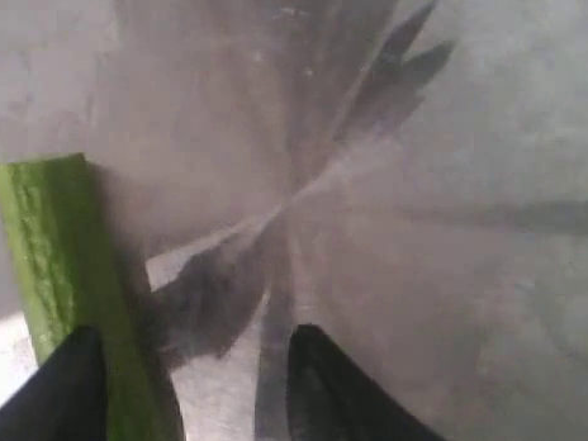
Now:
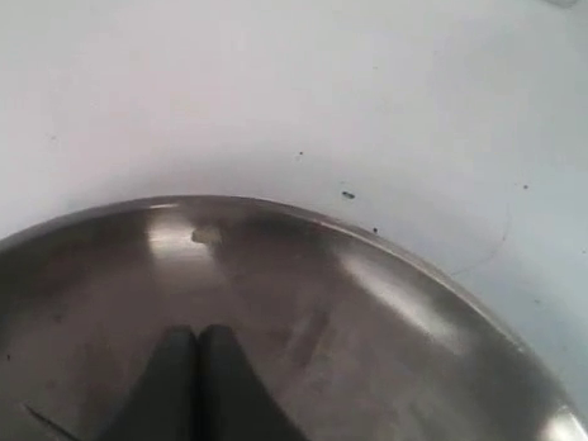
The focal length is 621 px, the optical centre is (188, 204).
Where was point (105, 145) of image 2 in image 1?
out of view
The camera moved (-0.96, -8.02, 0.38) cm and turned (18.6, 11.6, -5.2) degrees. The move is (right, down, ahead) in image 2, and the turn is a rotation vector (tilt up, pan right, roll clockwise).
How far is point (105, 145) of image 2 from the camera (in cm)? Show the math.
In image 1: out of view, so can't triangulate
Estimated depth ≈ 21.8 cm
